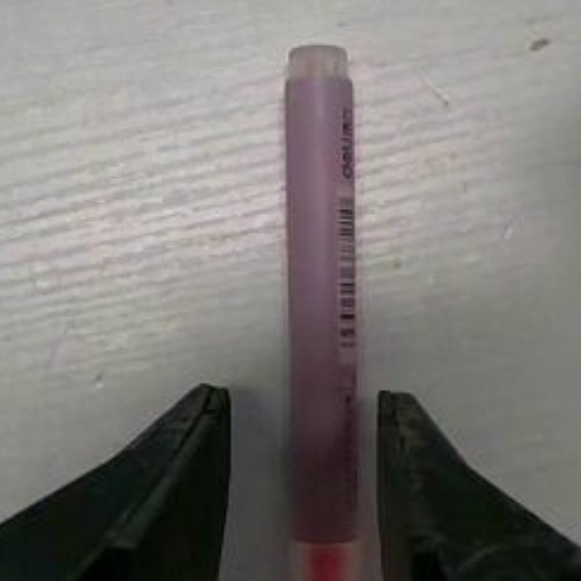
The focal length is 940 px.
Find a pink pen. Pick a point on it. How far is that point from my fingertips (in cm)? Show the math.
Where the fingertips would meet: at (300, 410), depth ≈ 14.9 cm
Pink pen: at (317, 91), depth ≈ 15.9 cm
Ahead = object depth − fingertip depth = 15.9 − 14.9 = 1.0 cm
Right of the fingertips ≈ 0.3 cm
Down from the fingertips ≈ -5.3 cm
Total distance = √(ahead² + right² + down²) = √(1.0² + 0.3² + (-5.3)²) = 5.4 cm
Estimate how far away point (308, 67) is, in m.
0.160
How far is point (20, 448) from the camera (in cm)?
15.8
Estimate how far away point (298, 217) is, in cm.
16.0
